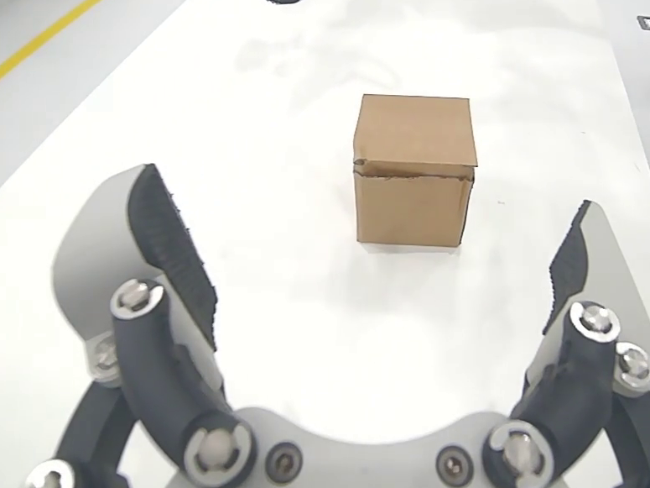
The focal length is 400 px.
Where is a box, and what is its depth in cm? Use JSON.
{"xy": [413, 146], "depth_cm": 25.9}
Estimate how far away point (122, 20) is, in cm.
193.4
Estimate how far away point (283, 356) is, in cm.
25.8
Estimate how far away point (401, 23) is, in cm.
53.0
